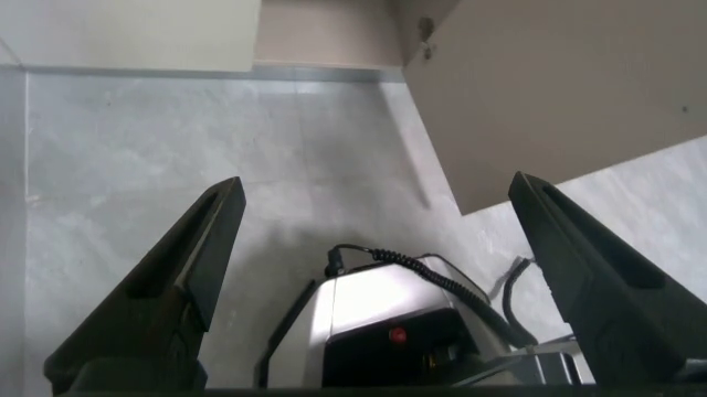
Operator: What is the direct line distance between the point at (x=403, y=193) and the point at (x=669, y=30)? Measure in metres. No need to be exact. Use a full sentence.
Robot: The distance separating the point at (x=403, y=193) and the point at (x=669, y=30) is roughly 0.61 metres.
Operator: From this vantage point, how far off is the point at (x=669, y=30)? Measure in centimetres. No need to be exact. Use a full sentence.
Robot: The estimated depth of the point at (x=669, y=30) from the camera is 42 centimetres.
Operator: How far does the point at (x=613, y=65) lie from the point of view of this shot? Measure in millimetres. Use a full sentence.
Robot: The point at (x=613, y=65) sits 483 millimetres from the camera.
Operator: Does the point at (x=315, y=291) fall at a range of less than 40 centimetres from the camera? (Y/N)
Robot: N
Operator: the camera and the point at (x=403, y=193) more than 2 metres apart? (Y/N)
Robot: N
